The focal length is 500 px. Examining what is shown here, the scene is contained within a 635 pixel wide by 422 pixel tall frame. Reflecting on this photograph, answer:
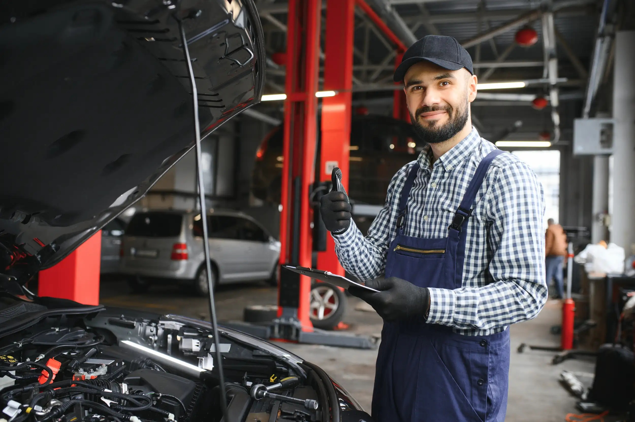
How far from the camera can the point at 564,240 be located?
9.52 meters

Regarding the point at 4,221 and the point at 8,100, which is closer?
the point at 8,100

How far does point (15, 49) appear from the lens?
3.43ft

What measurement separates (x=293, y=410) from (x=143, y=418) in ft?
1.40

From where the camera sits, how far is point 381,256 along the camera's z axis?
5.79 ft

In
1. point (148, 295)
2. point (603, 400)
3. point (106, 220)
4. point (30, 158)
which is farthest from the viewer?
point (148, 295)

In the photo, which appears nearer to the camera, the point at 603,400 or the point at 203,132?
the point at 203,132

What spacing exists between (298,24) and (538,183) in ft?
14.6

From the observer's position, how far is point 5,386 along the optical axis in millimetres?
1303

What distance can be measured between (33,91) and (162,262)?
665cm

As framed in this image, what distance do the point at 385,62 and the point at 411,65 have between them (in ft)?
33.7

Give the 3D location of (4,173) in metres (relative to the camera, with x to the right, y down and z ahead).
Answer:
(-0.91, -0.11, 1.46)

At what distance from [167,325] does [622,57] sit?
24.5ft

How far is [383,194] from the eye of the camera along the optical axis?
8.10m

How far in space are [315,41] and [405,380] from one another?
4.47 metres

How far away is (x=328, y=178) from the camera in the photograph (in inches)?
228

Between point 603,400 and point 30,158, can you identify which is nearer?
point 30,158

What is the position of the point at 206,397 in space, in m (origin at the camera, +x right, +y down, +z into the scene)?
(-0.36, 0.60, 1.62)

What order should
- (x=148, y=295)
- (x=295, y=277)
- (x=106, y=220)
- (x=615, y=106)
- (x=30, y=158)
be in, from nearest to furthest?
(x=30, y=158) → (x=106, y=220) → (x=295, y=277) → (x=615, y=106) → (x=148, y=295)

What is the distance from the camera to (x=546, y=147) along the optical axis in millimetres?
17500

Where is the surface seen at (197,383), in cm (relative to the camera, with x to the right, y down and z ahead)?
(-42, 61, 177)

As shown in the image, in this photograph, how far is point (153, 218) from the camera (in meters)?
7.80

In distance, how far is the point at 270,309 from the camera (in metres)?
5.78
